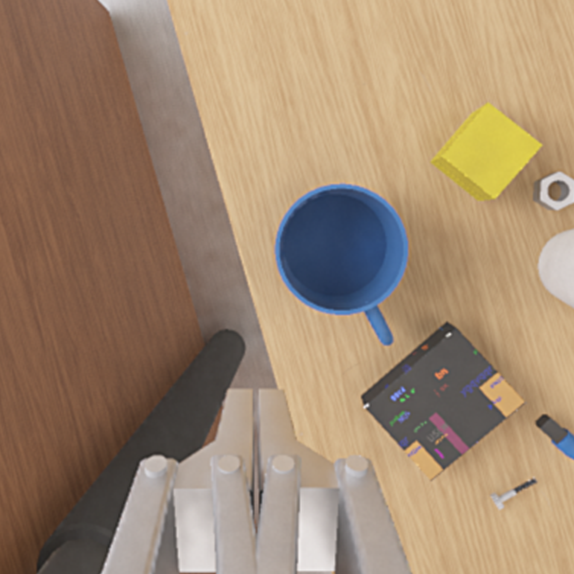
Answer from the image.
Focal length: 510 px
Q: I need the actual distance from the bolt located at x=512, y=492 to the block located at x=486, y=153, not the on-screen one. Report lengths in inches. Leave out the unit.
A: 10.6
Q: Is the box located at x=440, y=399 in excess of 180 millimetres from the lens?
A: yep
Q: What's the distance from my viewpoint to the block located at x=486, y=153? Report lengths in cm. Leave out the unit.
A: 38.1
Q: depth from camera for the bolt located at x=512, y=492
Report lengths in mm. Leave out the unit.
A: 443
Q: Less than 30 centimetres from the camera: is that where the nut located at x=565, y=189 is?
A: nope
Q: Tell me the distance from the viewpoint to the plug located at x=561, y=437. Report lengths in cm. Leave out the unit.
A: 42.9
